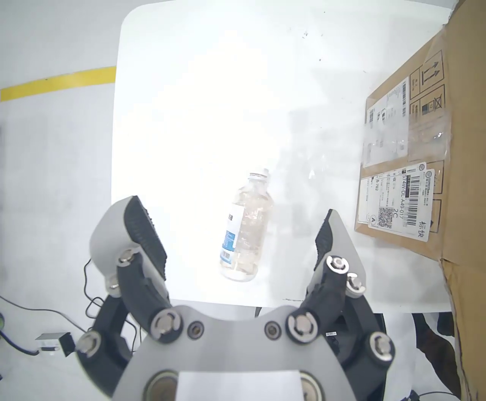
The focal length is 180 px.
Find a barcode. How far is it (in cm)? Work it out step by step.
Pixel: (415, 180)
Opposite edges: (411, 225), (415, 175)
Apparent span = sqrt((415 - 411)^2 + (225 - 175)^2) = 50 px
Real span ≈ 5.5 cm
Distance from the camera = focal length * real span / apparent span = 180 * 5.5 / 50 = 19.8 cm
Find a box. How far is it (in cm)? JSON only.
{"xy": [424, 104], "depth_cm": 18.0}
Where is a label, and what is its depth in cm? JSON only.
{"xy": [387, 119], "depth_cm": 25.1}
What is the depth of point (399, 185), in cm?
21.6
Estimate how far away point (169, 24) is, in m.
0.34
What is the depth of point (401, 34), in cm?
29.7
